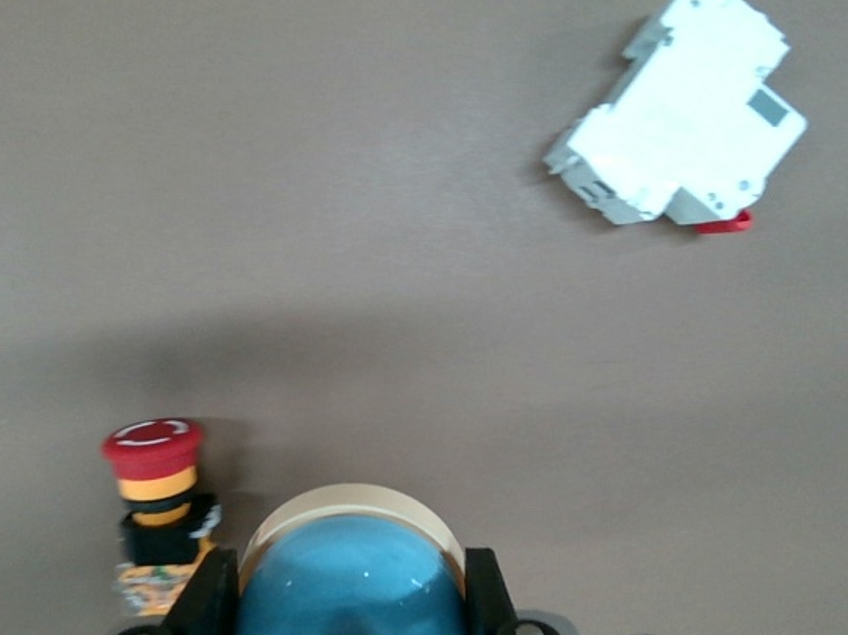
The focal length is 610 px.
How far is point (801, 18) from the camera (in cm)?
24.1
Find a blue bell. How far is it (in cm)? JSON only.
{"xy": [350, 612], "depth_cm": 12.3}
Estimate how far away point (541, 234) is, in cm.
25.4
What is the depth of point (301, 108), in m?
0.24
